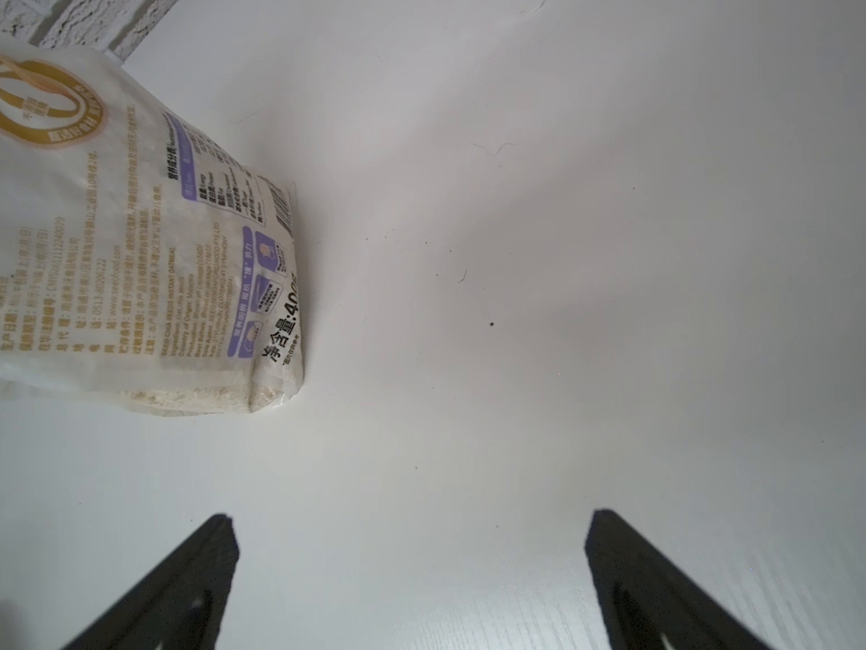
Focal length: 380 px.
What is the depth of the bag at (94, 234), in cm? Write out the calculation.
Actual span ≈ 15.0 cm
Endpoints: (94, 51), (94, 399)
Span in pixels = 399 − 51 = 348 px
Depth = focal length × actual span ÷ span in pixels = 380 × 15.0 ÷ 348 = 16.4 cm
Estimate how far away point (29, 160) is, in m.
0.150
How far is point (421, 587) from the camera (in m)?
0.198
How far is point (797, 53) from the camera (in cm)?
16.3
